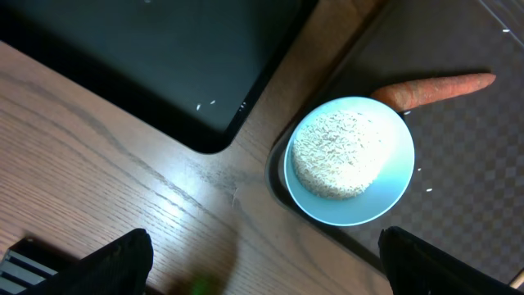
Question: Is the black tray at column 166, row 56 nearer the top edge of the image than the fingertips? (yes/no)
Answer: yes

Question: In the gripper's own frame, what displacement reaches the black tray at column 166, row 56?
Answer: left: 94 millimetres, up: 39 millimetres, forward: 198 millimetres

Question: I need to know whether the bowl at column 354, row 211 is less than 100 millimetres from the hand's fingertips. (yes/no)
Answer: no

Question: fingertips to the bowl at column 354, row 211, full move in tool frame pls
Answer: right: 90 millimetres, down: 101 millimetres, forward: 138 millimetres

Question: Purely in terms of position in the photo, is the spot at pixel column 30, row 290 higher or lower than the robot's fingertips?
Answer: lower

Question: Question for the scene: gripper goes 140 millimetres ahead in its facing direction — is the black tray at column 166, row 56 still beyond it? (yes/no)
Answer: yes

